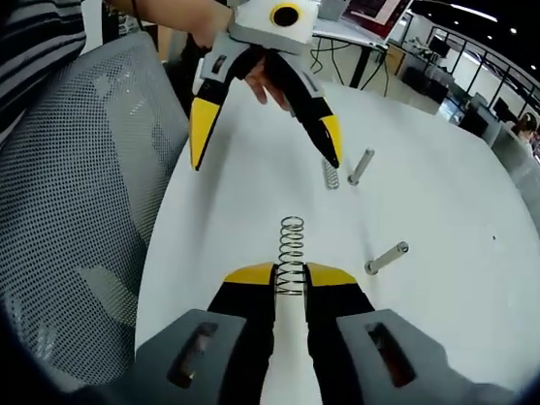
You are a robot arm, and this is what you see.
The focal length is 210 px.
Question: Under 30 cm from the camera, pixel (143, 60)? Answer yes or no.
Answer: yes

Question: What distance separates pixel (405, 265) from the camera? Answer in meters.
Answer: 0.198 m

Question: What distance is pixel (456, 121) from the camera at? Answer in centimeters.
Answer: 268.4 cm

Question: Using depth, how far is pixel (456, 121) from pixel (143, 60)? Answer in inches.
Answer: 193.7 in

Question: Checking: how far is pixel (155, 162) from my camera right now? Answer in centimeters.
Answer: 23.0 cm

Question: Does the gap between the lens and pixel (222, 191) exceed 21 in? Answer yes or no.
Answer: no

